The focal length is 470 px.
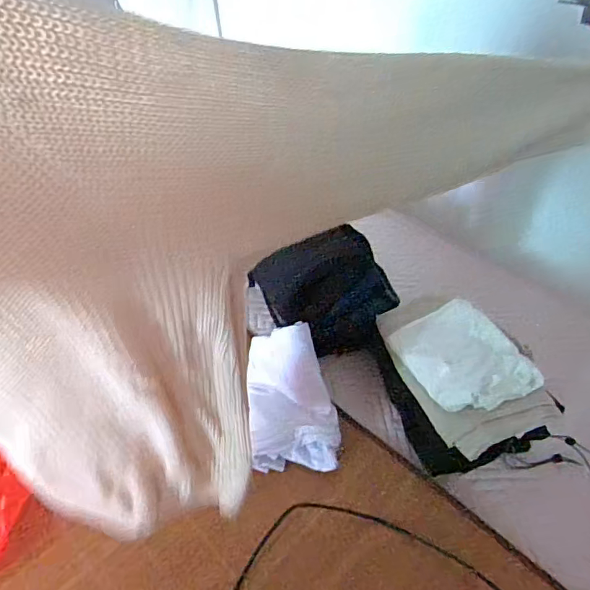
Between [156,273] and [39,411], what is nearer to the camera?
[156,273]

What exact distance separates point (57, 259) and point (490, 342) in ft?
2.128

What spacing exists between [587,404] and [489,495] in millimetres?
462

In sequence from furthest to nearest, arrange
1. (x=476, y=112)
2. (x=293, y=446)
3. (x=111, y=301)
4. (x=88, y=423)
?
1. (x=293, y=446)
2. (x=88, y=423)
3. (x=476, y=112)
4. (x=111, y=301)

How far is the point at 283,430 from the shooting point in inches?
28.67

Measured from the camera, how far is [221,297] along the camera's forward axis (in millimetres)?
350

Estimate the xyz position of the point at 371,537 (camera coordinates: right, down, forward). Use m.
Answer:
(0.104, 0.328, 0.645)

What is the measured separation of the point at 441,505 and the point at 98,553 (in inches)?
18.21

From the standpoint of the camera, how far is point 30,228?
0.255 meters

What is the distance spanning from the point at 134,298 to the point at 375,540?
0.510m

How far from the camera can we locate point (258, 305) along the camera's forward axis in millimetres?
954

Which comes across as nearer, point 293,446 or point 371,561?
point 371,561

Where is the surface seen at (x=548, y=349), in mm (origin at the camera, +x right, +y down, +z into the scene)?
(578, 124, 1073)

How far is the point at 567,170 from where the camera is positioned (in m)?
0.773

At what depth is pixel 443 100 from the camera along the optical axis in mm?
336

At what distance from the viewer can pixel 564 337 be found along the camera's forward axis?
99.7 cm

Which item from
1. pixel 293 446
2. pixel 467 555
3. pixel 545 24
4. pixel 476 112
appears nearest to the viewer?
pixel 476 112

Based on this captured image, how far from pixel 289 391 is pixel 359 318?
177 millimetres

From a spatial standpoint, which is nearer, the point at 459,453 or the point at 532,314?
the point at 459,453

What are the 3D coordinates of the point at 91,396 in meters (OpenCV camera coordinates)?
(-0.156, 0.078, 0.367)

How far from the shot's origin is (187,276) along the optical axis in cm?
32.5

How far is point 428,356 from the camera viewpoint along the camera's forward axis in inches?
28.82

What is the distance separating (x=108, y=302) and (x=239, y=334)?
0.127 metres
